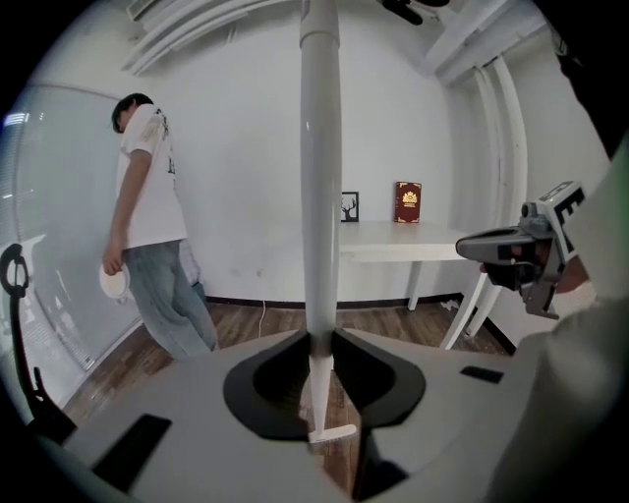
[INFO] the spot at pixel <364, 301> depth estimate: 47 inches
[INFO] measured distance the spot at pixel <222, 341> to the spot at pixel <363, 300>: 46 inches
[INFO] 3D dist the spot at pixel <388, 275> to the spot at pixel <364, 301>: 12 inches
